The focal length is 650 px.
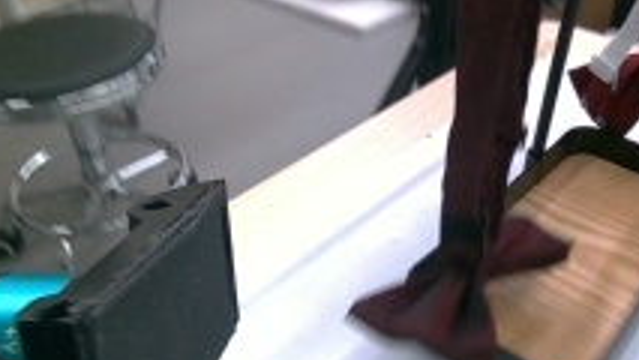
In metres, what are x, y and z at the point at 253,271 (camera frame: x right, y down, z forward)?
(-0.034, 0.049, 0.362)

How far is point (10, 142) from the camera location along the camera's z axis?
173.2cm

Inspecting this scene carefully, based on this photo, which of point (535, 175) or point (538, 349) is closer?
point (538, 349)

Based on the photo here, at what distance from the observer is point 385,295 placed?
320mm

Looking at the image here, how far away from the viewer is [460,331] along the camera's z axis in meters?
0.285

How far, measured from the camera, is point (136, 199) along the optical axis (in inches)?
53.96

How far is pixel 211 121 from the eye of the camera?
1.768m

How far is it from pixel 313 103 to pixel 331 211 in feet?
4.735

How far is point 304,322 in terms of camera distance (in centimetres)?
33.0

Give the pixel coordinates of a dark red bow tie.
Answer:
(463, 292)

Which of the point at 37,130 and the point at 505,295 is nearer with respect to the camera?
the point at 505,295

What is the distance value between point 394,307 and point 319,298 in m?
0.048

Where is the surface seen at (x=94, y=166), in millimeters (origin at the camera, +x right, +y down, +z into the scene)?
(-410, -25, 1299)

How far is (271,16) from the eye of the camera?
7.604 ft

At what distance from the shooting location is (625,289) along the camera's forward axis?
1.049 ft

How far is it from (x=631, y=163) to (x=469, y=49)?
243 mm

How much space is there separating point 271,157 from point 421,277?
132.5 centimetres

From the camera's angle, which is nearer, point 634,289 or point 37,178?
point 634,289
